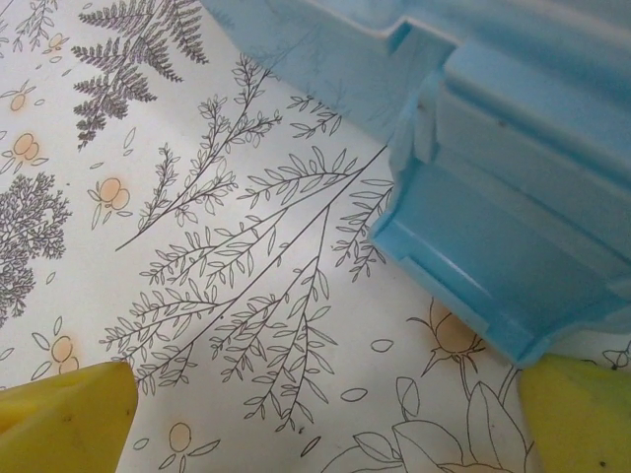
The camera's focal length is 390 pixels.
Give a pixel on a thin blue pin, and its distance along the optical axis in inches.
I don't see any thin blue pin in this image.
